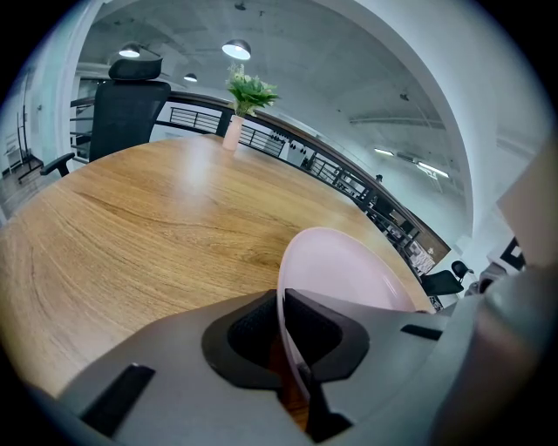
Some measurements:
- What's the depth of the point at column 309, row 178 in this frame? Roughly is fine.
- 70 centimetres
- What's the depth of the point at column 311, row 112 in this frame? Roughly is fine.
- 408 centimetres
- What's the depth of the plate @ column 340, row 270 in this frame? Roughly is fine.
- 18 centimetres
- What's the depth of the point at column 257, row 287 in this frame? Roughly is fine.
- 12 centimetres
- What's the depth of the point at column 261, row 120 in this frame? Roughly is fine.
- 68 centimetres
- What's the depth of the point at column 315, row 183 in this frame? Roughly is fine.
- 65 centimetres
